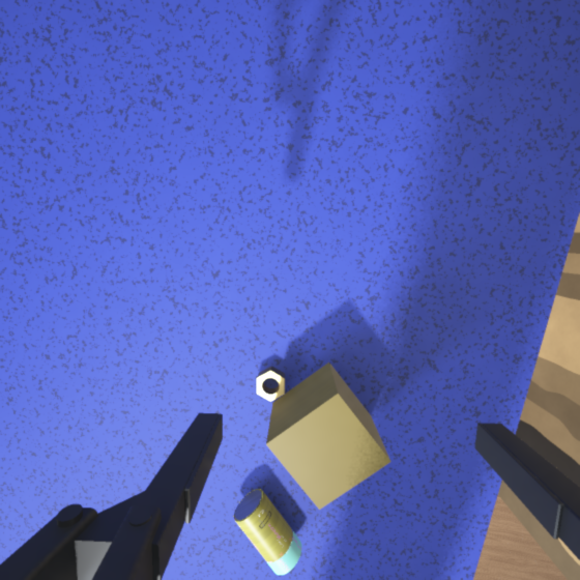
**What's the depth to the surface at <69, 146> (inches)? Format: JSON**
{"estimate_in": 8.6}

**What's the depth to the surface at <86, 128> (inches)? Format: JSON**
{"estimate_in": 8.5}

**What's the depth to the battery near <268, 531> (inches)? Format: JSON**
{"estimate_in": 8.8}

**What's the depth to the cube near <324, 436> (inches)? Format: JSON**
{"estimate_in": 7.3}

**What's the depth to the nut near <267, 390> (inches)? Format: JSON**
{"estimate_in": 9.1}

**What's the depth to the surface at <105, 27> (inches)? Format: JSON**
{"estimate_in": 8.2}

